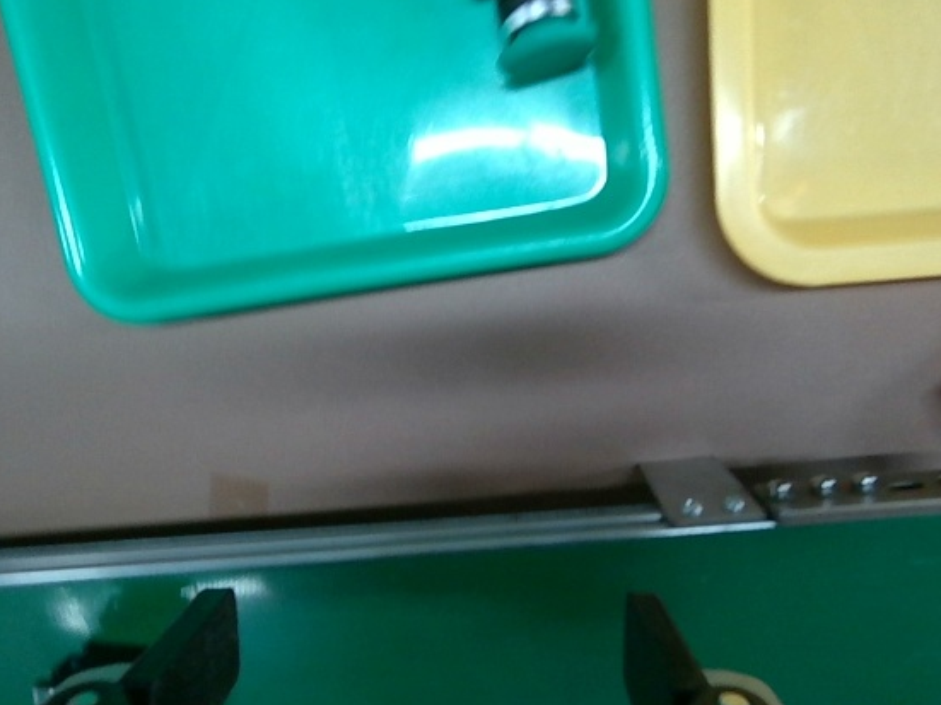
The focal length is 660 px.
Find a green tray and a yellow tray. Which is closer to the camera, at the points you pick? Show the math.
Green tray: at (265, 132), depth ≈ 28.4 cm
Yellow tray: at (870, 72), depth ≈ 25.7 cm
Depths: 25.7 < 28.4
Answer: yellow tray
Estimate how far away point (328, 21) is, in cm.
27.3
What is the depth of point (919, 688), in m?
0.23
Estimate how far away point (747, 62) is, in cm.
23.6
